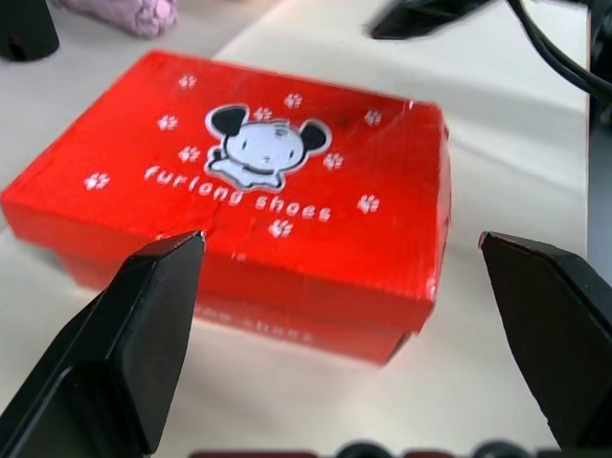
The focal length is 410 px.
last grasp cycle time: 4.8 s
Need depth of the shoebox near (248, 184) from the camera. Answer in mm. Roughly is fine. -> 189 mm.
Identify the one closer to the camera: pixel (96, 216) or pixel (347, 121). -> Pixel (96, 216).
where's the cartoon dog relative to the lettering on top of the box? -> The cartoon dog is printed just above the lettering on the lid.
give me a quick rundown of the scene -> A closed box with a cartoon dog and paw prints on its lid sits on a pale surface, between two dark gripper fingers. Behind it are a fuzzy purple item and a dark object at the upper left, with a blurry black object and dark cables at the upper right.
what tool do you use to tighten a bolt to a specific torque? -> A torque wrench
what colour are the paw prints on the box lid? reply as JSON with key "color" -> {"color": "white"}
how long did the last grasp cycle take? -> The last grasp cycle took 4.8 s.
